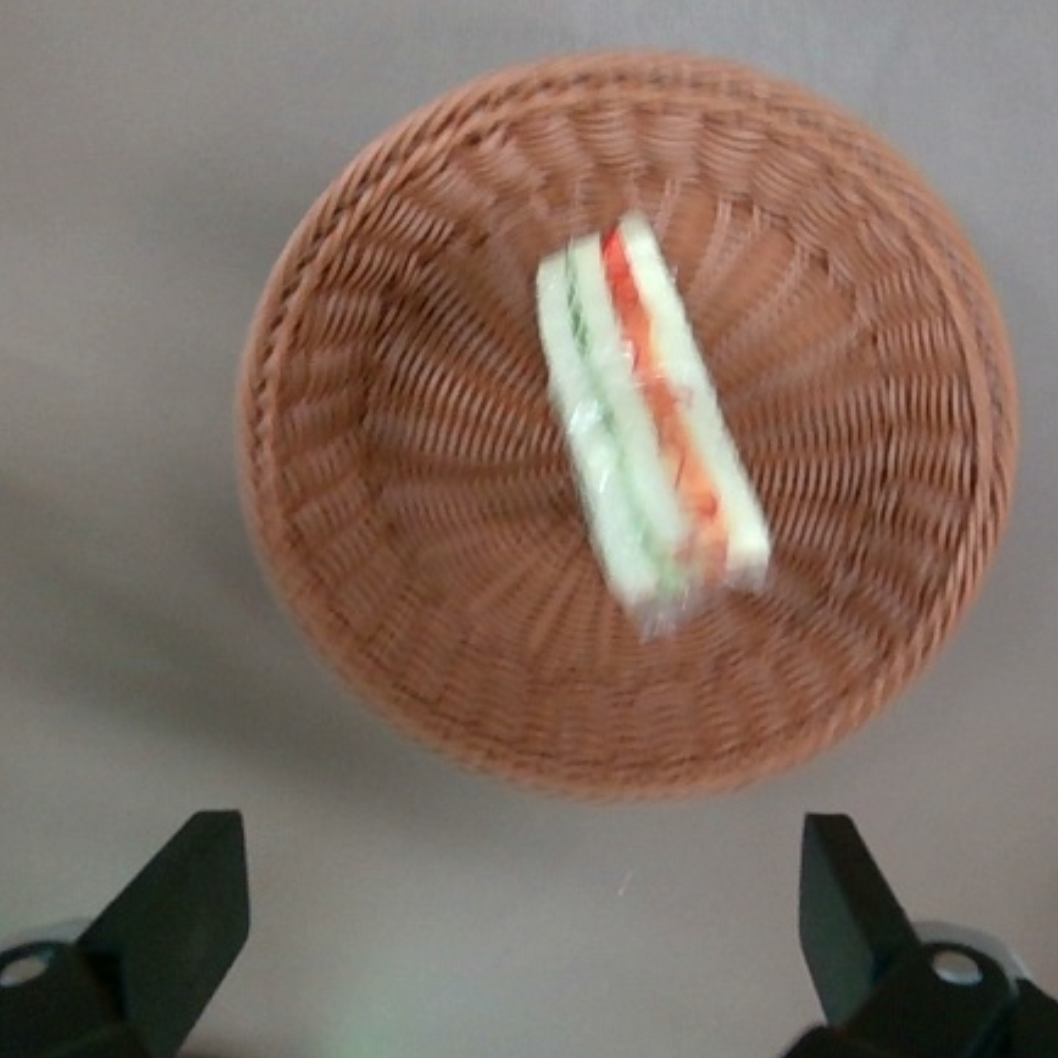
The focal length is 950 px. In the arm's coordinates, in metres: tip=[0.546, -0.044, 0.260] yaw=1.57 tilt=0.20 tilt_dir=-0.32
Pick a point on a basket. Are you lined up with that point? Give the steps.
Basket: at (408, 476)
Where the gripper would land: (589, 525)
Gap right in the image: about -0.085 m
Gap up in the image: about -0.015 m (measured in the arm's xy plane; from this camera angle, the point appears above the landing spot)
Image right, in the arm's axes = (cos(yaw), sin(yaw)) = (cos(1.57), sin(1.57)) = (0.001, 1.000)
Image up, in the arm's axes = (-sin(yaw), cos(yaw)) = (-1.000, 0.001)
Move = gap right * image right + gap up * image up = -0.085 * (0.001, 1.000) + (-0.015) * (-1.000, 0.001) = (0.015, -0.085) m
New position = tip + move = (0.546, -0.044) + (0.015, -0.085) = (0.561, -0.129) m
Length of the move = sqrt(0.015^2 + (-0.085)^2) = 0.086 m
Lined up (within 0.02 m)? 0.086 >= 0.02, so no
